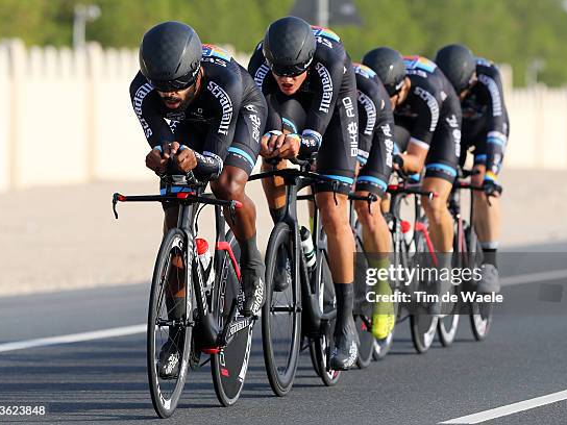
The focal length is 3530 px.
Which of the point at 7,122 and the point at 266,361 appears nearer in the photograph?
the point at 266,361

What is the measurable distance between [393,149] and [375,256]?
4.37ft

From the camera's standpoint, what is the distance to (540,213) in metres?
62.5

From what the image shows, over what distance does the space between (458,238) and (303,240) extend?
18.1 ft

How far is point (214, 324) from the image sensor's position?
1777 centimetres

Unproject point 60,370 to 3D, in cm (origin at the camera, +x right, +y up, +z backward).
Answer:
(-136, -96, -2157)

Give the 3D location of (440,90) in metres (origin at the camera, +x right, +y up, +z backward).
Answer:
(1.09, 0.85, -24.57)

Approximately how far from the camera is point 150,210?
5473cm

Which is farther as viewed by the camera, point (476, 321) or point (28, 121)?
point (28, 121)

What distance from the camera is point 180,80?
17268 mm

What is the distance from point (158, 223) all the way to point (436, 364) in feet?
94.5

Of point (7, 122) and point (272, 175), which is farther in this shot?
point (7, 122)

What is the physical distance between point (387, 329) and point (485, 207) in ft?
15.1

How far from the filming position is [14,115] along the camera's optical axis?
5820 cm

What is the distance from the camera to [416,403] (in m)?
19.0

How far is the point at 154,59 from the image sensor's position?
1705cm

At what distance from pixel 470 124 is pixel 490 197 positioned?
0.74m

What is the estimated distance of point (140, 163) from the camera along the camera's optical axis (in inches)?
2594

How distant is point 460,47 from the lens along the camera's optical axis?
26.4 m

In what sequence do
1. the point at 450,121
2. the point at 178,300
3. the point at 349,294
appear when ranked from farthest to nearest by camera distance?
1. the point at 450,121
2. the point at 349,294
3. the point at 178,300

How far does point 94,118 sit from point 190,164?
151 ft

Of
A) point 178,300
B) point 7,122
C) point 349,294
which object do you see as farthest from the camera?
point 7,122

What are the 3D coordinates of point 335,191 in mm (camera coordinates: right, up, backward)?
(294, 122, -20124)
